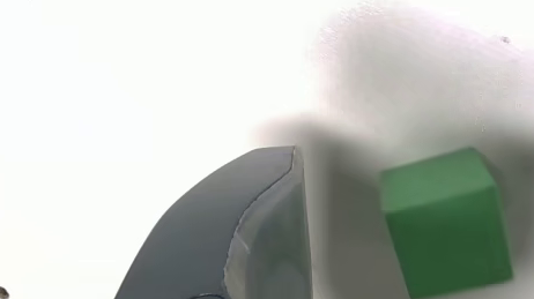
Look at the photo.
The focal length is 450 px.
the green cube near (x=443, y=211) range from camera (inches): 6.3
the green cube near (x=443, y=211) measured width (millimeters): 39
